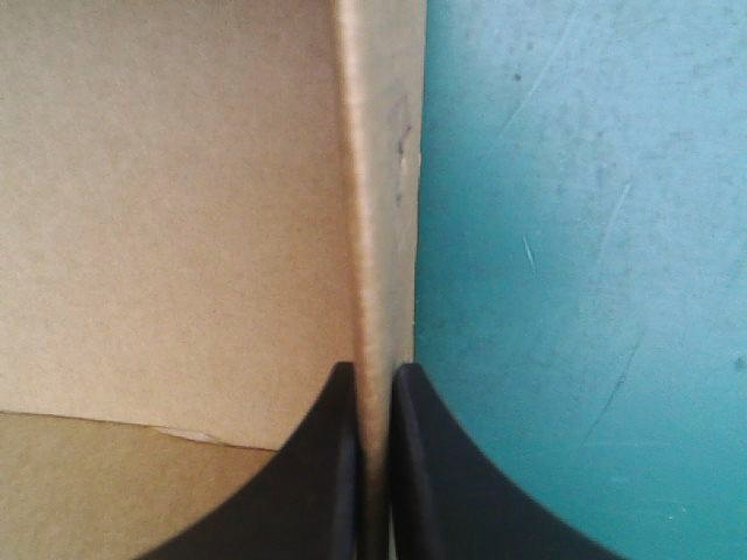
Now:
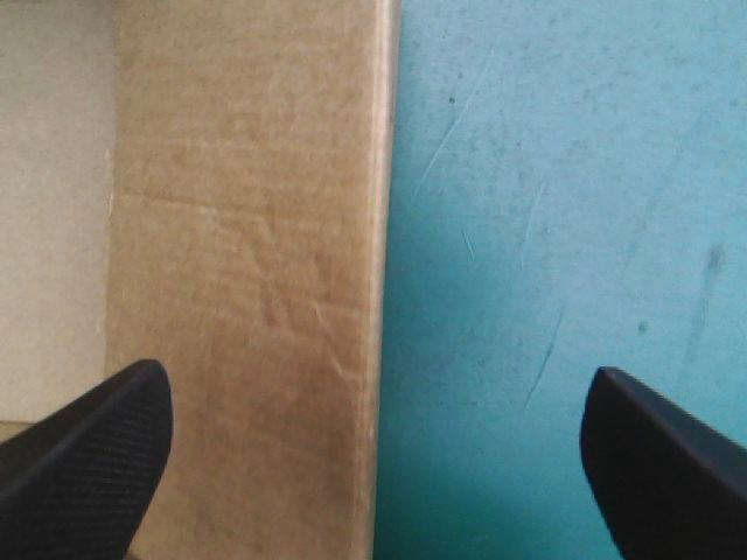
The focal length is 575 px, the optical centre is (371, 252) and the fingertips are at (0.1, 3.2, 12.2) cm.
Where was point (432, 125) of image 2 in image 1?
[491, 108]
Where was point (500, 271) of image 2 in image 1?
[566, 286]
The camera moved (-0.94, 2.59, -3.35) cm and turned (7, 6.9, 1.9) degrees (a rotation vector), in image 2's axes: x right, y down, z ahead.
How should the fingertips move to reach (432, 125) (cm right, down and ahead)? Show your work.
Match in image 1: (491, 108)
Lens distortion: small
Corrected for the turn = (491, 108) rotated by (-7, -6.9, -1.9) degrees = (415, 180)
Parallax in y = 180 - 125 = 55 px
Pixels from centre = 180 - 252 = -72 px
Depth = (focal length * move down - pixels from centre * move ahead) / parallax = (575 * 2.59 - (-72) * (-3.35)) / 55 = (1489.25 - 241.2) / 55 = 1248.05 / 55 = 22.7 cm
Right of the camera = (x - centre x) * depth / focal length = (432 - 371) * 22.7 / 575 = 2.4 cm
Down from the camera = (y - centre y) * depth / focal length = (125 - 252) * 22.7 / 575 = -5.0 cm
From the fingertips = (right, down, depth) - fingertips = (2.4, -5.0, 22.7) - (0.1, 3.2, 12.2) = (2.3, -8.2, 10.5) cm
Would closing now pinch that exact spot? no
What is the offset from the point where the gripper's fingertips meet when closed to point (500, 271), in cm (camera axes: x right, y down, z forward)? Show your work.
Match in image 1: (566, 286)
Lens distortion: small
Corrected for the turn = (566, 286) rotated by (-7, -6.9, -1.9) degrees = (496, 350)
Parallax in y = 350 - 271 = 79 px
Pixels from centre = 350 - 252 = 98 px
Depth = (focal length * move down - pixels from centre * move ahead) / parallax = (575 * 2.59 - 98 * (-3.35)) / 79 = (1489.25 - (-328.3)) / 79 = 1817.55 / 79 = 23.0 cm
Right of the camera = (x - centre x) * depth / focal length = (500 - 371) * 23.0 / 575 = 5.2 cm
Down from the camera = (y - centre y) * depth / focal length = (271 - 252) * 23.0 / 575 = 0.8 cm
From the fingertips = (right, down, depth) - fingertips = (5.2, 0.8, 23.0) - (0.1, 3.2, 12.2) = (5.1, -2.4, 10.8) cm
Would closing now pinch that exact spot? no
